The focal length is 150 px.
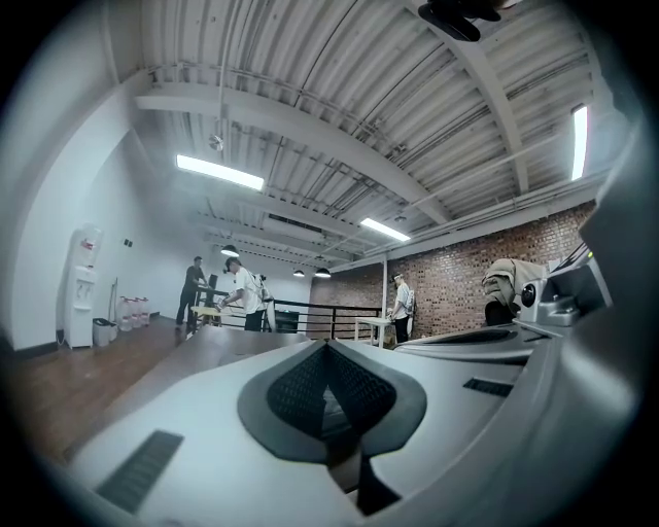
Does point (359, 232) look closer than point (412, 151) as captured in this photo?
No

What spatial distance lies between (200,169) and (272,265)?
4485mm

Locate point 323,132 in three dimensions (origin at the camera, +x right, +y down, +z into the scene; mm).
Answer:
(-19, -1403, 1417)

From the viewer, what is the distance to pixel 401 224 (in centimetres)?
370.1

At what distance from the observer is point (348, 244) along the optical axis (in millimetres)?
4936

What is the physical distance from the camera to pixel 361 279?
5397 millimetres

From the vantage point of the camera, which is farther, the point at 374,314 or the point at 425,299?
the point at 374,314

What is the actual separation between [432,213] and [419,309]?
2.253m

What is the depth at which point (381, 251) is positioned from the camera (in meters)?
4.639

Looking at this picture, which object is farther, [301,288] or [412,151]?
[301,288]

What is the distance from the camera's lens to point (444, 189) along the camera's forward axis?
1.871m

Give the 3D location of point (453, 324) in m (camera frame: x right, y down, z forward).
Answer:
(2.679, 1.361, 2.569)

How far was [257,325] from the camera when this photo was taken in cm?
193.8

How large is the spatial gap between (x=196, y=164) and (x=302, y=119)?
1.368 m

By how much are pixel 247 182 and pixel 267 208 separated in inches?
48.13

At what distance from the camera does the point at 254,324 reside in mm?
1911

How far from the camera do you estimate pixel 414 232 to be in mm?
3966

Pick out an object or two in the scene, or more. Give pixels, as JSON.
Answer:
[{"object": "railing", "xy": [319, 306]}]
